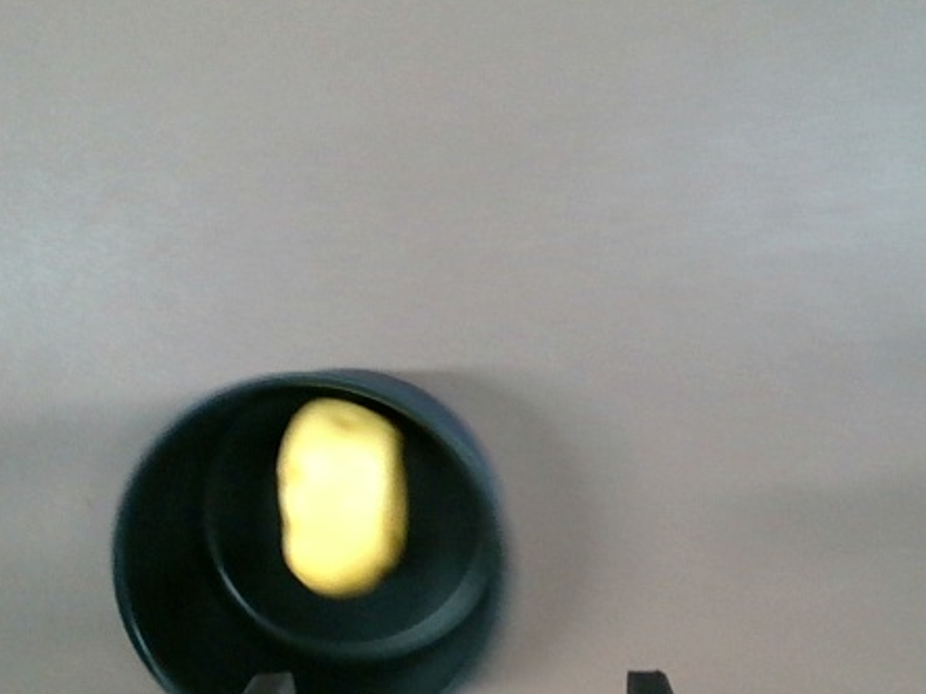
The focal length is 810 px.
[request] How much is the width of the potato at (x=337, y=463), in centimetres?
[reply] Something like 6.1 cm.
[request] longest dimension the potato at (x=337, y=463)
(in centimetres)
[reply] It's 9.6 cm long.
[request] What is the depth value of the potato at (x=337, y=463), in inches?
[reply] 15.2 in, roughly.
